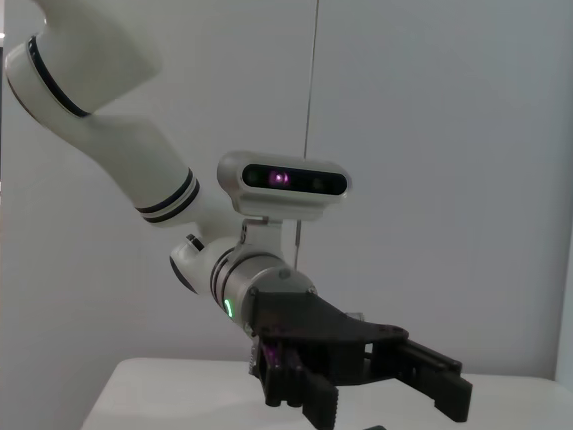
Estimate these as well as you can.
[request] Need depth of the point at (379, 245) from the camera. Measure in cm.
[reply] Close to 85.0 centimetres.
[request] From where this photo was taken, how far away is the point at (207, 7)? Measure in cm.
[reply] I'd estimate 78.3 centimetres.
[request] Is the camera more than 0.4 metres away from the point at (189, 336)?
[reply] yes
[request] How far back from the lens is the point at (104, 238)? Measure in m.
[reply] 0.812 metres.
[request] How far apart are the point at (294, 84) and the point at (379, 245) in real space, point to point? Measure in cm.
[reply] ~25.2 centimetres
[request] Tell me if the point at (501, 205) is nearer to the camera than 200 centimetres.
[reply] yes
